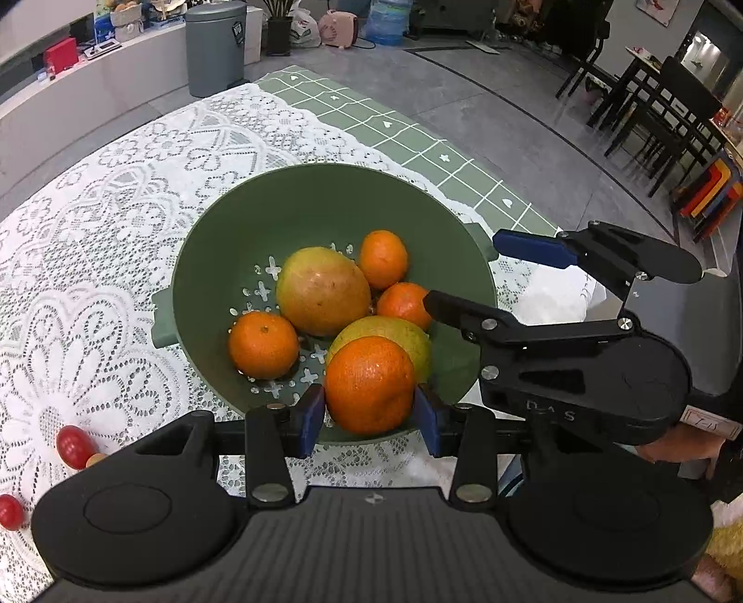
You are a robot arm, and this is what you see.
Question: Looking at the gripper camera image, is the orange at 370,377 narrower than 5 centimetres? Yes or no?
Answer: Yes

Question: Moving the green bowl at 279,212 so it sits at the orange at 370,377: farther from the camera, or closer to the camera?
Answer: Closer

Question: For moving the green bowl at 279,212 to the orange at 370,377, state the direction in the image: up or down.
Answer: Down

